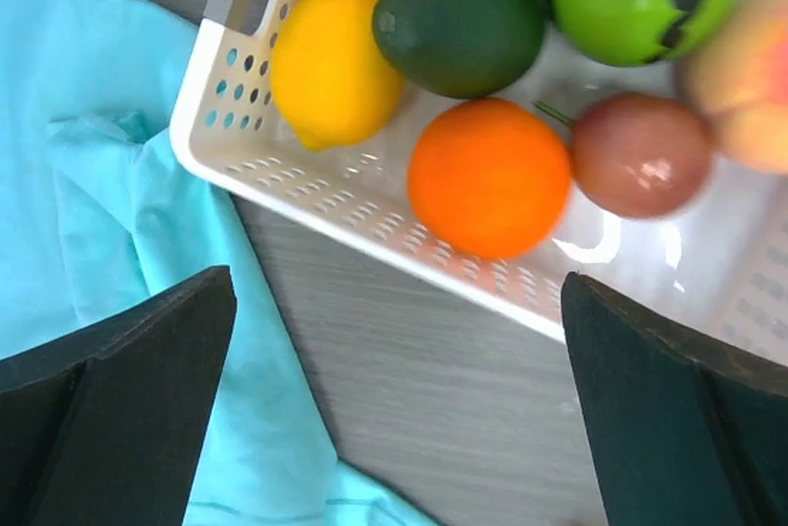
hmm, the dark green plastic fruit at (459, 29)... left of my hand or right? right
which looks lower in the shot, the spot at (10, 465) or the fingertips the spot at (10, 465)
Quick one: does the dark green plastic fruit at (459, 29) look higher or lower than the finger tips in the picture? higher
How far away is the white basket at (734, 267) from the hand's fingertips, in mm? 225 millimeters
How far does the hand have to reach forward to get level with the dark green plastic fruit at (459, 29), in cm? 12.0 centimeters
